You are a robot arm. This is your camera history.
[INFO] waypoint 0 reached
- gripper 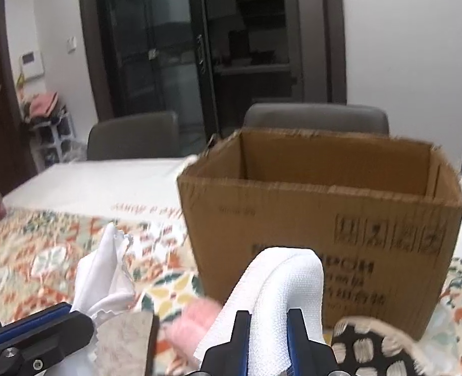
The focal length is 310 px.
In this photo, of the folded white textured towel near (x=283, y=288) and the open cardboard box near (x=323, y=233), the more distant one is the open cardboard box.
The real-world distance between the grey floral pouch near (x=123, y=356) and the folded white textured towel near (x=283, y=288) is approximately 23 centimetres.
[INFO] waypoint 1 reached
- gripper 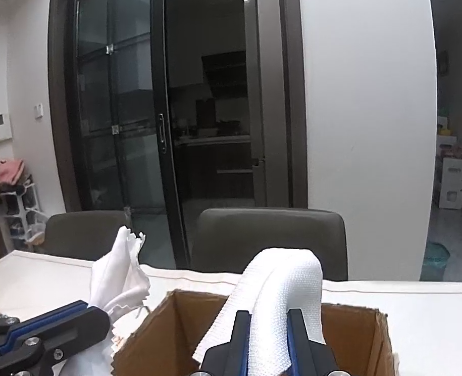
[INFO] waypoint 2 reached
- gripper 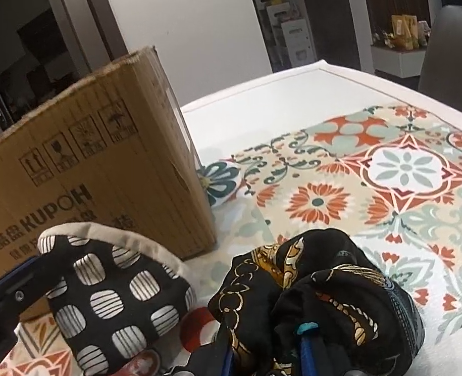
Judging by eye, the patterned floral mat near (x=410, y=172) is 24 centimetres from the camera.
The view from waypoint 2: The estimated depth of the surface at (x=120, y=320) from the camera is 15 centimetres.
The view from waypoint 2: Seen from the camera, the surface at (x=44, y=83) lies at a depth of 315 centimetres.
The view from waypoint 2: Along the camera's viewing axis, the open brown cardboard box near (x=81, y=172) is 18 centimetres out.
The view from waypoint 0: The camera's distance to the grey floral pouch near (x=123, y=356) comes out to 26 centimetres.
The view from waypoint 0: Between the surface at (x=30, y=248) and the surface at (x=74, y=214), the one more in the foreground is the surface at (x=30, y=248).
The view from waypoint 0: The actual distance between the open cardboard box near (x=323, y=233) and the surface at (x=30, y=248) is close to 55 centimetres.
